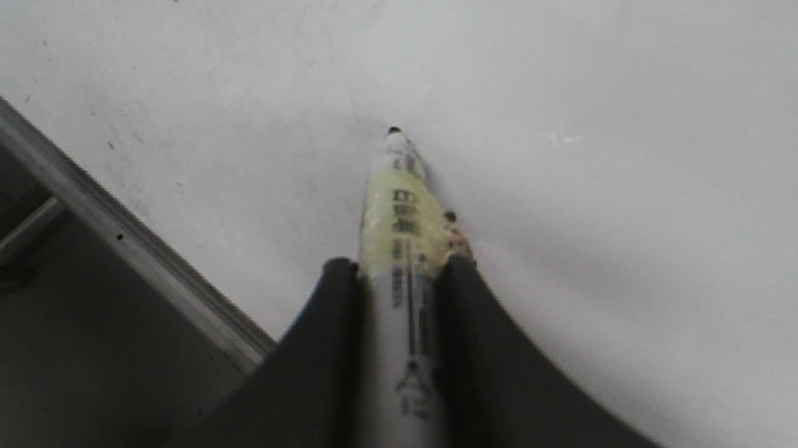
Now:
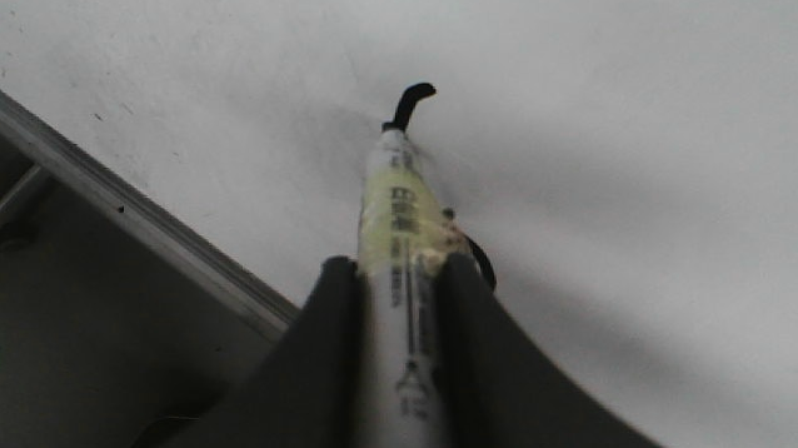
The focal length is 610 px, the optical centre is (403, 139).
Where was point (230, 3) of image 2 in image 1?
[246, 42]
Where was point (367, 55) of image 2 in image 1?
[367, 97]
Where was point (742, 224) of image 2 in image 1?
[713, 278]
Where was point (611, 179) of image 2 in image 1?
[589, 227]
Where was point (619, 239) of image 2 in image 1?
[596, 288]
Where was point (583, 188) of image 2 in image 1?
[563, 234]
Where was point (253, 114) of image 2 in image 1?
[256, 148]
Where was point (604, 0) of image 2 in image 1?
[588, 56]
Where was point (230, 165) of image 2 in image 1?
[229, 197]
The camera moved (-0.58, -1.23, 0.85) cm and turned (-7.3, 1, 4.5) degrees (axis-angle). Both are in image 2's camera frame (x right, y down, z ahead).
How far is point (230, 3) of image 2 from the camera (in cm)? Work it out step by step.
In image 1: (246, 42)
Lens distortion: small
With the camera's turn undone = (246, 42) rotated by (7.3, -1, -4.5) degrees = (220, -27)
Parallax in y = -27 - 3 = -30 px
Pixels from centre = -27 - 139 = -166 px
Depth = (focal length · move down - pixels from centre · move ahead) / parallax = (610 · (-1.23) - (-166) · 0.85) / (-30) = (-750.3 - (-141.1)) / (-30) = -609.2 / (-30) = 20.3 cm
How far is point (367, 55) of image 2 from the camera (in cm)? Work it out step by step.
In image 1: (367, 97)
Lens distortion: small
With the camera's turn undone = (367, 97) rotated by (7.3, -1, -4.5) degrees = (349, 21)
Parallax in y = 21 - 55 = -34 px
Pixels from centre = 21 - 139 = -118 px
Depth = (focal length · move down - pixels from centre · move ahead) / parallax = (610 · (-1.23) - (-118) · 0.85) / (-34) = (-750.3 - (-100.3)) / (-34) = -650 / (-34) = 19.1 cm
